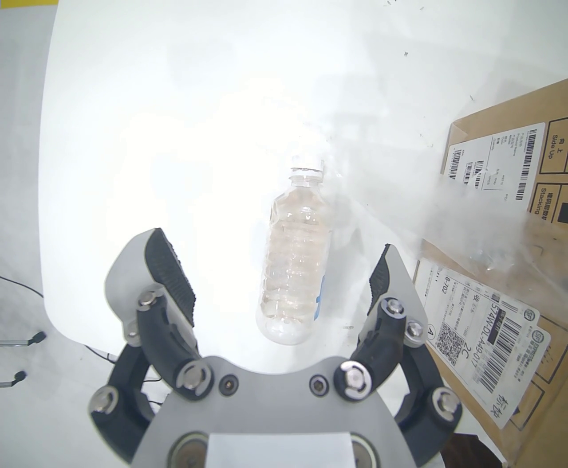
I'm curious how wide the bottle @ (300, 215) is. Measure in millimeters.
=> 57 mm
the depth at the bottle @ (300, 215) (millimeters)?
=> 180 mm
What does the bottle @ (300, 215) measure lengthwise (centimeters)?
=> 17.6 cm
